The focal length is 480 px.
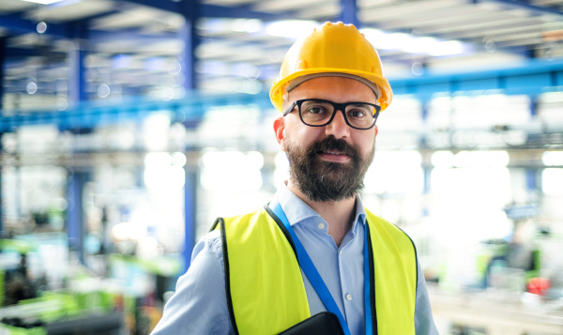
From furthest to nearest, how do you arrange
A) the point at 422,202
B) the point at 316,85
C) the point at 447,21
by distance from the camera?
the point at 422,202
the point at 447,21
the point at 316,85

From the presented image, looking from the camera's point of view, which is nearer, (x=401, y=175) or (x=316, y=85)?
(x=316, y=85)

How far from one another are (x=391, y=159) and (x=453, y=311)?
9125mm

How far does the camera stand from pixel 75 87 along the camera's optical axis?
1168 centimetres

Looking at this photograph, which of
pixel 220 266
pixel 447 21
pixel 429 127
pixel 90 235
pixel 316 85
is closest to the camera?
pixel 220 266

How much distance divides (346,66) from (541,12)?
24.9 feet

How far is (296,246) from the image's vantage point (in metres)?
1.45

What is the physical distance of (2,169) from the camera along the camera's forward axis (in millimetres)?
11969

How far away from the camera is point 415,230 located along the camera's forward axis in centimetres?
1052

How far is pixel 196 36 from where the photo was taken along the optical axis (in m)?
9.11

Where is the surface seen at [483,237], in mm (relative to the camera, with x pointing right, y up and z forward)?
(4574, -1592, 10922)

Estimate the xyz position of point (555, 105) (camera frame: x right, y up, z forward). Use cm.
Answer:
(772, 175, 1362)

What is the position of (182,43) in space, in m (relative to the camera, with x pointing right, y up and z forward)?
(-1.87, 2.34, 9.13)

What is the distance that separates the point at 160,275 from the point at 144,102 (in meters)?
4.05

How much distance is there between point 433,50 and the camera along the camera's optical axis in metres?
11.8

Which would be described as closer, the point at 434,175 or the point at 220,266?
the point at 220,266

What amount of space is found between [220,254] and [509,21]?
9711 millimetres

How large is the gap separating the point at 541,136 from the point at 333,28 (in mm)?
3360

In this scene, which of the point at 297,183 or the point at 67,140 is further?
the point at 67,140

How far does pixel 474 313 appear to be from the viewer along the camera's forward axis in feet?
16.3

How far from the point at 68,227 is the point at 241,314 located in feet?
40.8

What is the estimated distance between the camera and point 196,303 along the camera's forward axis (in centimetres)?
129

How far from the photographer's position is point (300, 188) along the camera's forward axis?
1547mm
